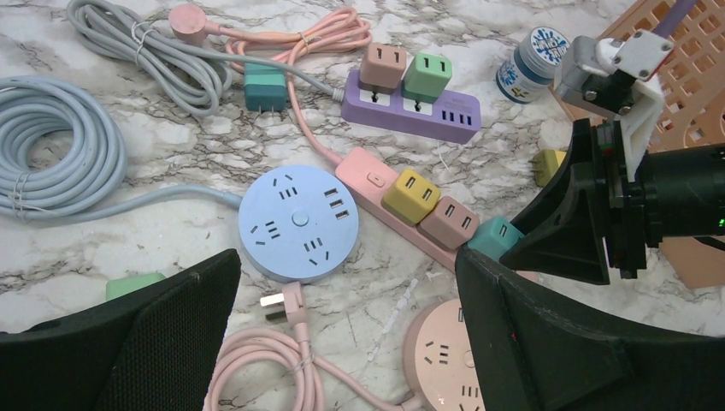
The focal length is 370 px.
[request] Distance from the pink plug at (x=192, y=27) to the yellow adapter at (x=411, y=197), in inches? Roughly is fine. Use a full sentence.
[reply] The estimated distance from the pink plug at (x=192, y=27) to the yellow adapter at (x=411, y=197) is 11 inches.
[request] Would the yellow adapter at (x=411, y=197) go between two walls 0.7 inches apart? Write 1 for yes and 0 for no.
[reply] 0
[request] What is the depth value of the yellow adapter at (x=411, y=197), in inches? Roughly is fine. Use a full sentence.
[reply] The yellow adapter at (x=411, y=197) is at a depth of 13 inches.
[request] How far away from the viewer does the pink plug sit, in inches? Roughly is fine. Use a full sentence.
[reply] The pink plug sits 14 inches from the camera.
